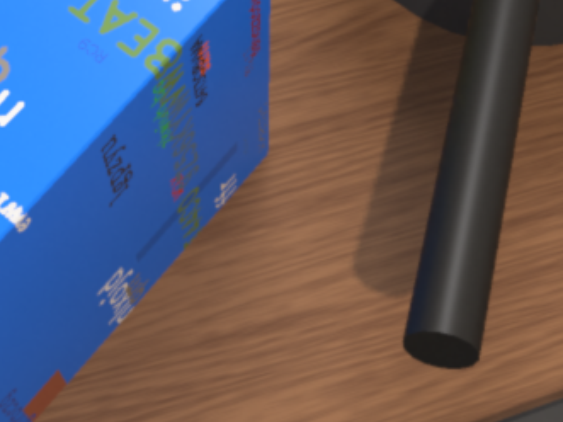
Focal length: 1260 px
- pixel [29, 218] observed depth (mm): 340
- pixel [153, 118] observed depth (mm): 372
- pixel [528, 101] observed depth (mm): 515
